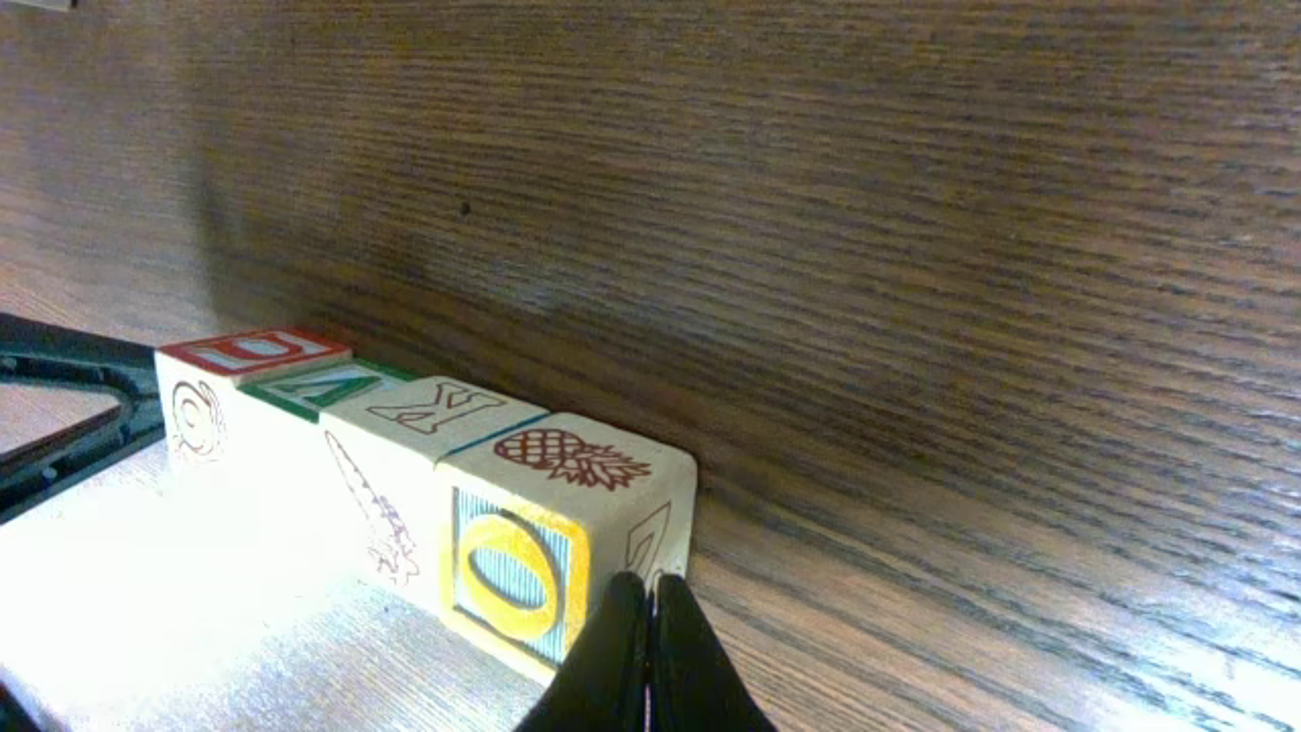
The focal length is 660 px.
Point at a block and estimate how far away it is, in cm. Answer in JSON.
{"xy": [566, 495], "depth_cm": 9.6}
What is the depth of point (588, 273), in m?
0.117
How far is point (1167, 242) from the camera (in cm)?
7.4
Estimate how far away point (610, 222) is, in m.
0.113
